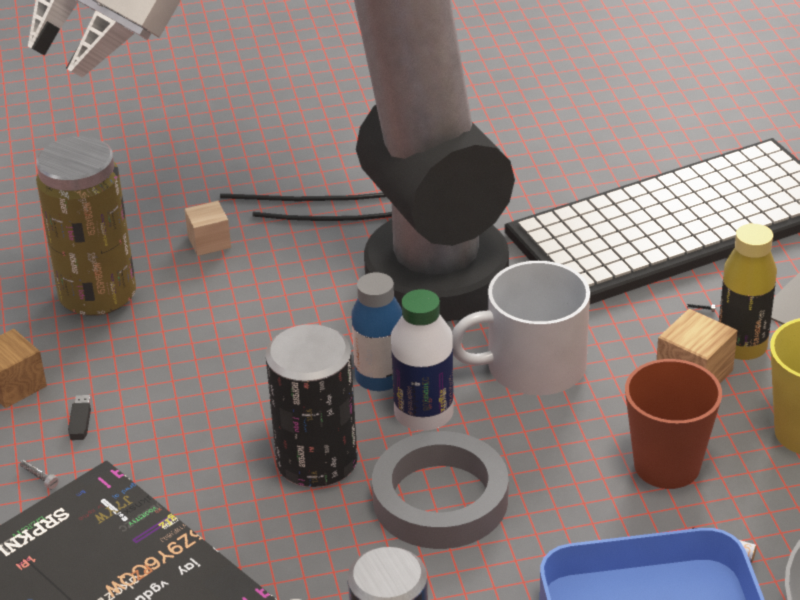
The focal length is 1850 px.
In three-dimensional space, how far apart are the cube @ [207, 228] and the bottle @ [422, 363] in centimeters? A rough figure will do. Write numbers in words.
thirty-two centimetres
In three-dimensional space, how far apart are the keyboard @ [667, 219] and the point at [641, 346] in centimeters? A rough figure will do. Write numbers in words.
seventeen centimetres
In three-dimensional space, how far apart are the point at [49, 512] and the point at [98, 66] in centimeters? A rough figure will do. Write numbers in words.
seventy centimetres
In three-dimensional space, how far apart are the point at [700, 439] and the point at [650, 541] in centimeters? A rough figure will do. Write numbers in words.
ten centimetres
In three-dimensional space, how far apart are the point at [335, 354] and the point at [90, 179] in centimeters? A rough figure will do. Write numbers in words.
thirty centimetres
